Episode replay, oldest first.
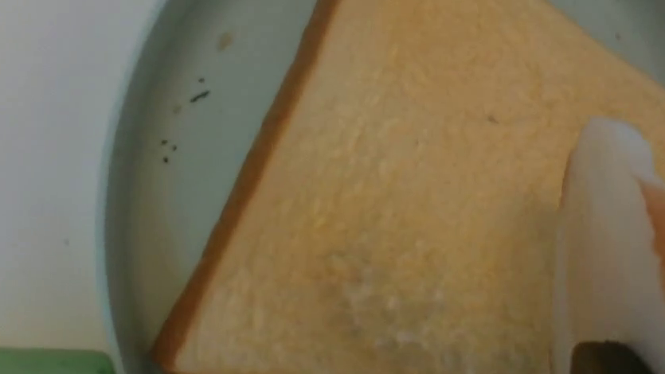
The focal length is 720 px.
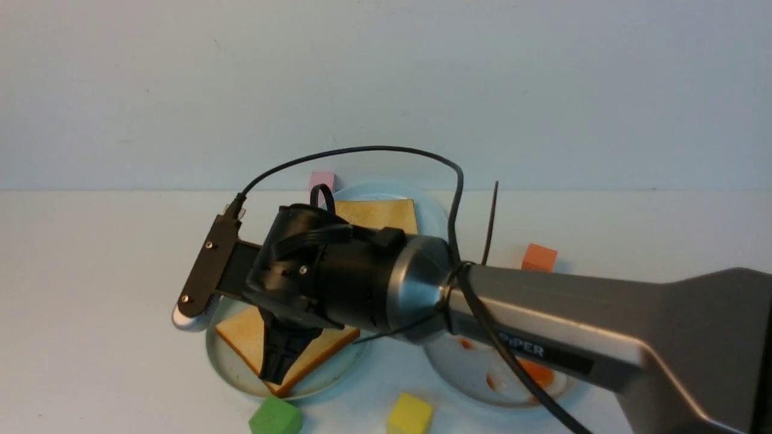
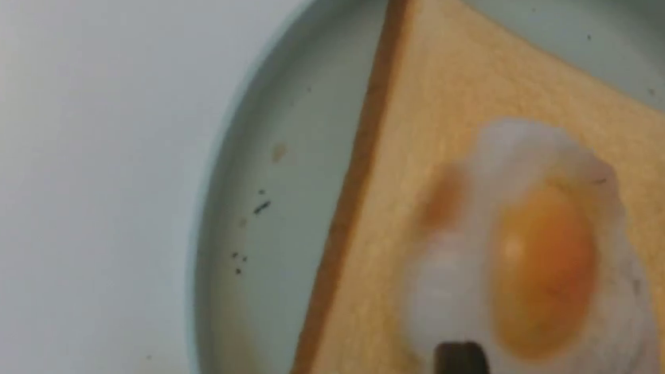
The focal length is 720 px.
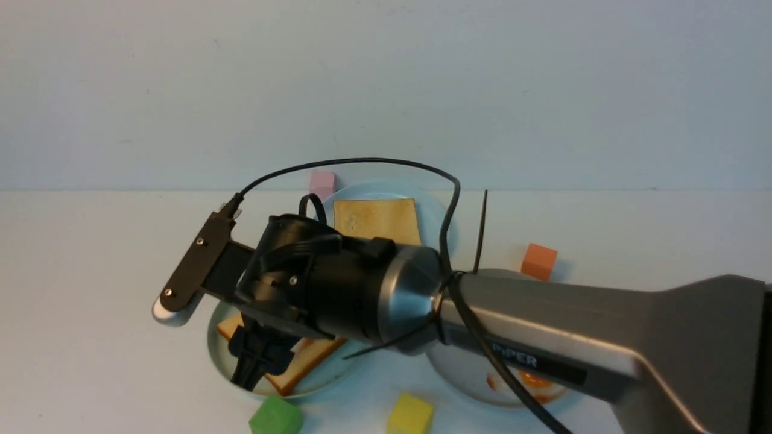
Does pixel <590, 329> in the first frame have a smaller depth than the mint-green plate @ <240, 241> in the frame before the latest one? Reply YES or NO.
YES

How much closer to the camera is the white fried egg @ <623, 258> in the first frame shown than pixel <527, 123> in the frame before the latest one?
6.5 cm

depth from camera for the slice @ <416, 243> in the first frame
16.1 cm

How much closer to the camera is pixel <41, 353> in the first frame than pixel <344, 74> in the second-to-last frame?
4.0 cm

